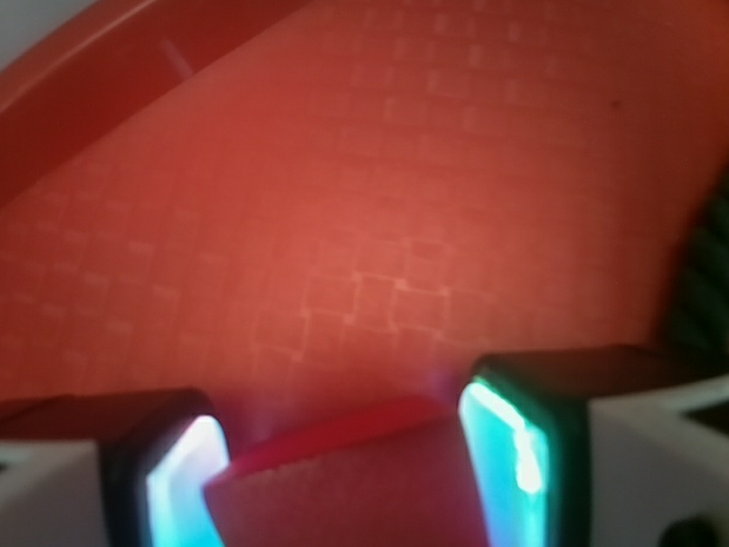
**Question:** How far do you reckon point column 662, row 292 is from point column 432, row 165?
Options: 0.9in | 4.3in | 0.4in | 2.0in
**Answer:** 2.0in

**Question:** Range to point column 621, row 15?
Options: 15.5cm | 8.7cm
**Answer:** 8.7cm

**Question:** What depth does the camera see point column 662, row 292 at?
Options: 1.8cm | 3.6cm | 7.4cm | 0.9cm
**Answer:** 7.4cm

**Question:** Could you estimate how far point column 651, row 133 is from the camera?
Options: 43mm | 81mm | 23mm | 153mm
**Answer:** 81mm

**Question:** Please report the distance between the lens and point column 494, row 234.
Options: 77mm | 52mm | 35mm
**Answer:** 77mm

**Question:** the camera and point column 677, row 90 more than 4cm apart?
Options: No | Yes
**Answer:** Yes

